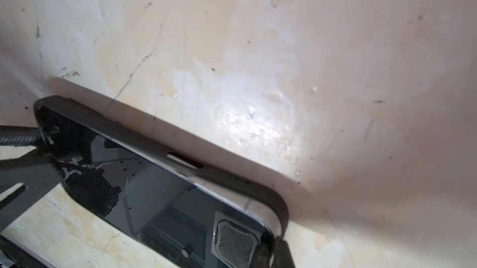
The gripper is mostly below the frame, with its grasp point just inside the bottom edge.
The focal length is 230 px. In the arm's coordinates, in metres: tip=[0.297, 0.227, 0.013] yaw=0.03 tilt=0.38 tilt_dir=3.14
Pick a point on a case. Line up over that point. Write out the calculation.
Case: pixel (277, 207)
Where the gripper would land: (280, 229)
Gap right in the image ≈ 0.001 m
Gap up in the image ≈ 0.018 m
Image right, in the arm's axes = (cos(yaw), sin(yaw)) = (cos(0.03), sin(0.03)) = (1.000, 0.030)
Image up, in the arm's axes = (-sin(yaw), cos(yaw)) = (-0.030, 1.000)
Move = gap right * image right + gap up * image up = 0.001 * (1.000, 0.030) + 0.018 * (-0.030, 1.000) = (0.000, 0.018) m
Goal = tip + move = (0.297, 0.227) + (0.000, 0.018) = (0.297, 0.245) m
Distance to move = sqrt(0.000^2 + 0.018^2) = 0.018 m
Lined up already (within 0.02 m)? 0.018 < 0.02, so yes
